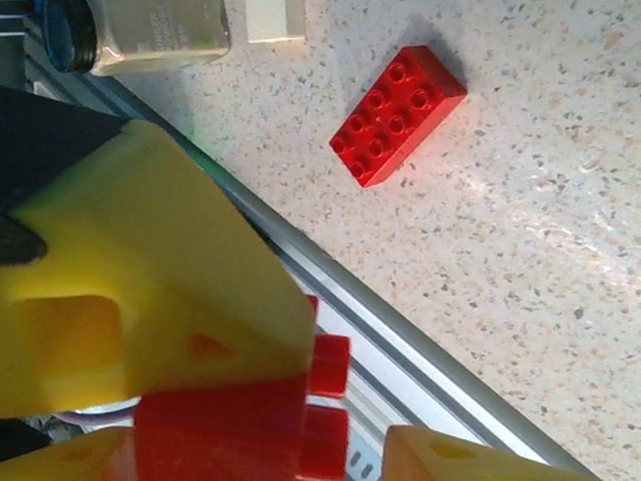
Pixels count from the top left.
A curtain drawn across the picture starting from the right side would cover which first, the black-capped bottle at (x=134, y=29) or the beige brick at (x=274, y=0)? the beige brick
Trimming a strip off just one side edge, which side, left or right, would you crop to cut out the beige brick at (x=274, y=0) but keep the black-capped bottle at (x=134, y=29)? right
